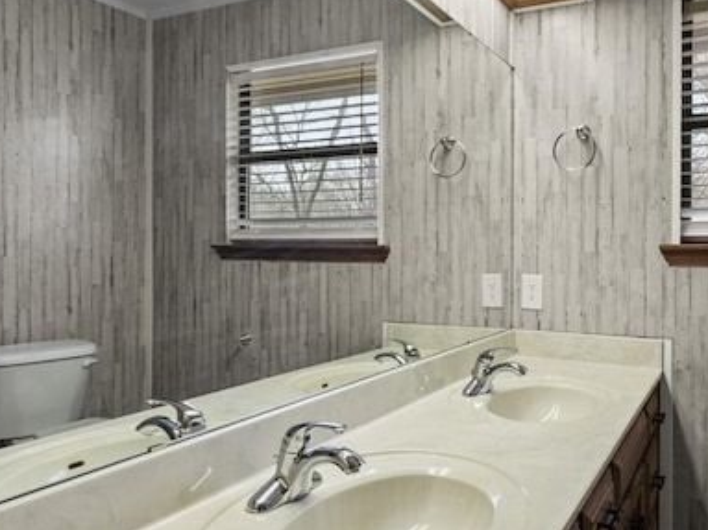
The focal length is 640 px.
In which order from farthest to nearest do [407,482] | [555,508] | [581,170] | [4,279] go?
1. [581,170]
2. [407,482]
3. [555,508]
4. [4,279]

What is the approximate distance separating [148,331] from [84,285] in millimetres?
137

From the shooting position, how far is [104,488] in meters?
0.98

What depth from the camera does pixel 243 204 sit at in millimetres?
1241

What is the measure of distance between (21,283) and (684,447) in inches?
82.6

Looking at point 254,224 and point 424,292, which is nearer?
point 254,224

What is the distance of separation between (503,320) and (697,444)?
80cm

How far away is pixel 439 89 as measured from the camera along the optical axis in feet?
6.35

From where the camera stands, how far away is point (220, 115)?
120cm

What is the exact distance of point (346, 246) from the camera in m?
1.55

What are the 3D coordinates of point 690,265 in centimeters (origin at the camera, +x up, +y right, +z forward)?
(0, 116, 206)

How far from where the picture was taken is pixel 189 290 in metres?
1.15

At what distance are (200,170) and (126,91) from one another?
0.60 ft

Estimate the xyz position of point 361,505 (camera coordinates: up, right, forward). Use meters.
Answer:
(-0.44, 0.02, 1.18)

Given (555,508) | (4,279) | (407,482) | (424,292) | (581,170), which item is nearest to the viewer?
(4,279)

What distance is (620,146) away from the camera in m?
2.17

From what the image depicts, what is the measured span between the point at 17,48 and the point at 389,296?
106cm

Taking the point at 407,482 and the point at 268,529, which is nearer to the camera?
the point at 268,529

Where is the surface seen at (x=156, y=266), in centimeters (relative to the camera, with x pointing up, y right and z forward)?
(0, -31, 109)

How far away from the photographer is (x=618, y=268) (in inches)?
86.5

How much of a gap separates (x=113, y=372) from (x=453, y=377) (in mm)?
1209

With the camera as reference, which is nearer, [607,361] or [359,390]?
[359,390]

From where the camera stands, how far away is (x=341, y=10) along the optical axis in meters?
1.49
